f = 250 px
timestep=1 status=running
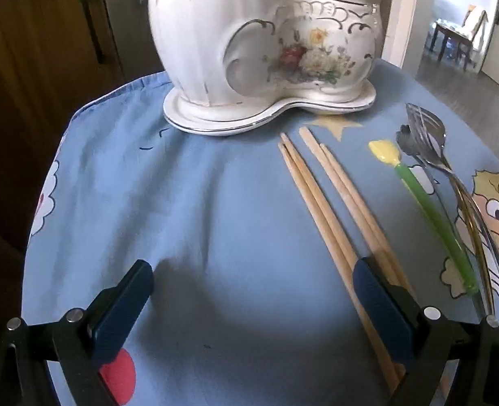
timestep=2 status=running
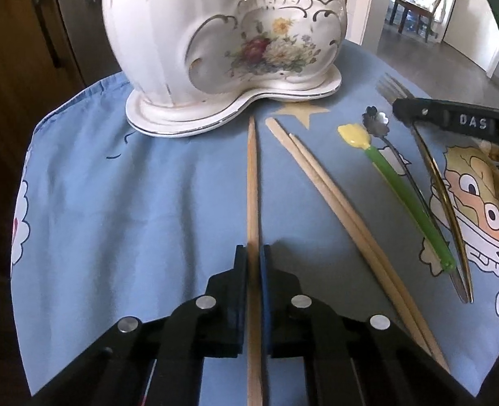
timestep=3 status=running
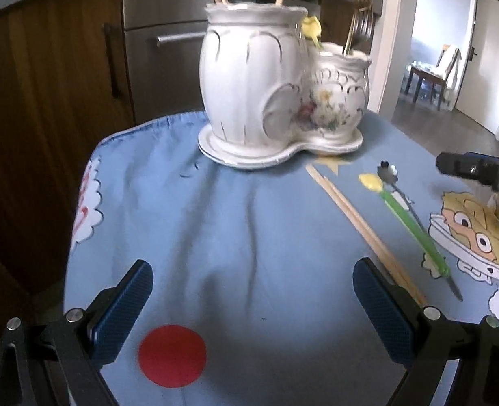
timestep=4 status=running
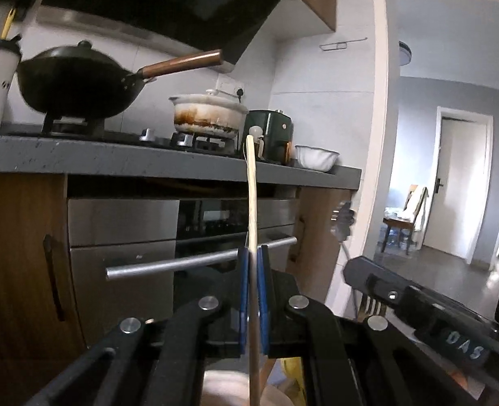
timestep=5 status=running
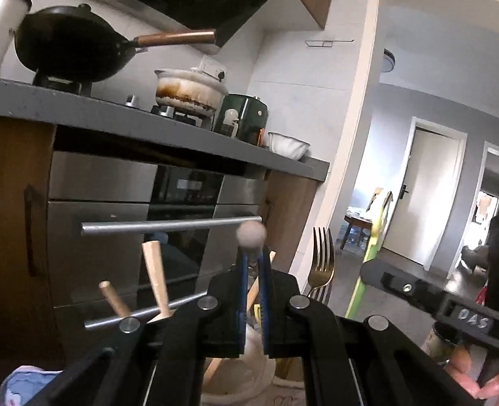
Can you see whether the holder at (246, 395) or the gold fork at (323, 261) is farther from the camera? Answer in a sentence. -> Of the pair the holder at (246, 395) and the gold fork at (323, 261), the one farther out is the gold fork.
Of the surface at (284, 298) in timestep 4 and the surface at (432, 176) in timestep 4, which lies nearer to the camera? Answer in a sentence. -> Out of the surface at (284, 298) in timestep 4 and the surface at (432, 176) in timestep 4, closest to the camera is the surface at (284, 298) in timestep 4.
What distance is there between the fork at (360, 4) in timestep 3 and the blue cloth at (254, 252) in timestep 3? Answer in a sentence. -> Measured in 3D, the distance from the fork at (360, 4) in timestep 3 to the blue cloth at (254, 252) in timestep 3 is 284 mm.
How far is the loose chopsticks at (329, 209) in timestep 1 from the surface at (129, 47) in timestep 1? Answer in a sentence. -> A straight line from the loose chopsticks at (329, 209) in timestep 1 to the surface at (129, 47) in timestep 1 would be 451 mm long.
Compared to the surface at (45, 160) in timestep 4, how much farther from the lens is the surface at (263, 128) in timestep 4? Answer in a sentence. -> The range offset of the surface at (263, 128) in timestep 4 beyond the surface at (45, 160) in timestep 4 is 873 mm.
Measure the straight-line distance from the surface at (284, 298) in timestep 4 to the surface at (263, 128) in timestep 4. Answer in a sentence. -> The surface at (263, 128) in timestep 4 lies at a distance from the surface at (284, 298) in timestep 4 of about 1093 mm.
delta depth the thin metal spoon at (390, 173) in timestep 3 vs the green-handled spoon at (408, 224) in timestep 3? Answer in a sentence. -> The camera's distance to the thin metal spoon at (390, 173) in timestep 3 is greater than its distance to the green-handled spoon at (408, 224) in timestep 3 by 46 mm.
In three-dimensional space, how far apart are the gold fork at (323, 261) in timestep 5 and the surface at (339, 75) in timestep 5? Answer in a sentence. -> A string stretched from the gold fork at (323, 261) in timestep 5 to the surface at (339, 75) in timestep 5 would measure 1104 mm.
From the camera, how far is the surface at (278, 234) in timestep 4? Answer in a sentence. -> The surface at (278, 234) in timestep 4 appears at a camera distance of 681 mm.
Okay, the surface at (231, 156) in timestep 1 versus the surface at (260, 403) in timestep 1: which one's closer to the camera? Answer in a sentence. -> Comparing how far the surface at (231, 156) in timestep 1 and the surface at (260, 403) in timestep 1 are from the camera, the nearer is the surface at (260, 403) in timestep 1.
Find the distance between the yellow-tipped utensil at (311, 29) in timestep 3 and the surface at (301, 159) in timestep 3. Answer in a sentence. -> Going straight from the yellow-tipped utensil at (311, 29) in timestep 3 to the surface at (301, 159) in timestep 3 covers 149 mm.
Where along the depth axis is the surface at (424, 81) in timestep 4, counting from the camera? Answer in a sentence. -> The surface at (424, 81) in timestep 4 sits 2650 mm from the camera.
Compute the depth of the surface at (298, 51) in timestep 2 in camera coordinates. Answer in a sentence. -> The surface at (298, 51) in timestep 2 has a depth from the camera of 142 mm.
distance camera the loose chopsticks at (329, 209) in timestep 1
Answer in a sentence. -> From the look of it, the loose chopsticks at (329, 209) in timestep 1 is 143 mm from the camera.
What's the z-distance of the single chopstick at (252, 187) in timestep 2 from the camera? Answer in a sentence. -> The single chopstick at (252, 187) in timestep 2 is at a depth of 151 mm.
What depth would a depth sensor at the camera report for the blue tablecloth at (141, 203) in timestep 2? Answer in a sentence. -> Measured from the camera, the blue tablecloth at (141, 203) in timestep 2 is 143 mm away.
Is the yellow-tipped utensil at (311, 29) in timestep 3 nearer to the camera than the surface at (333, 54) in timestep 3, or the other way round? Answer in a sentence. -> Comparing the surface at (333, 54) in timestep 3 with the yellow-tipped utensil at (311, 29) in timestep 3, the nearer to the camera is the surface at (333, 54) in timestep 3.
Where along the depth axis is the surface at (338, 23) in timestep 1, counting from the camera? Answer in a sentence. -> Along the camera's viewing axis, the surface at (338, 23) in timestep 1 is 121 mm out.
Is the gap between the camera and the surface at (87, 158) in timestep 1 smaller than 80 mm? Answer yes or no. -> No
